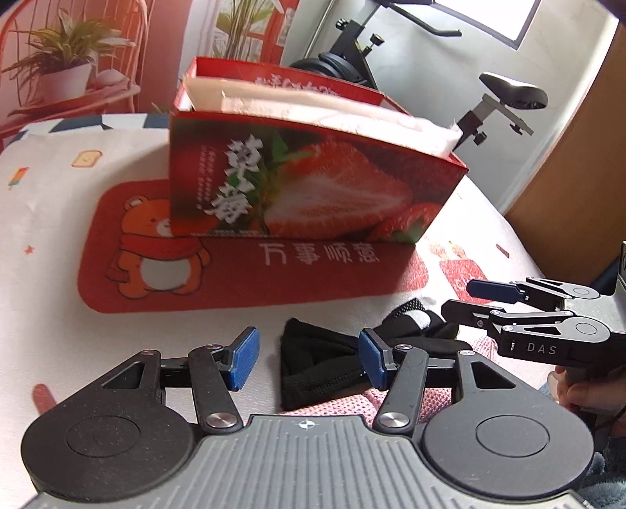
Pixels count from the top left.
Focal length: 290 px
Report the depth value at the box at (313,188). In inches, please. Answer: About 10.3 in
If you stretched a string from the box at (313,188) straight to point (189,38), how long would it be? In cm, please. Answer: About 71.5 cm
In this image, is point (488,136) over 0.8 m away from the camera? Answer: Yes
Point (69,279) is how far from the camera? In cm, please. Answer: About 19.6 cm
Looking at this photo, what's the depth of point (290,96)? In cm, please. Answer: About 19.9 cm
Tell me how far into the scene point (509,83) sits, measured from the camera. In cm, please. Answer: About 60.1 cm
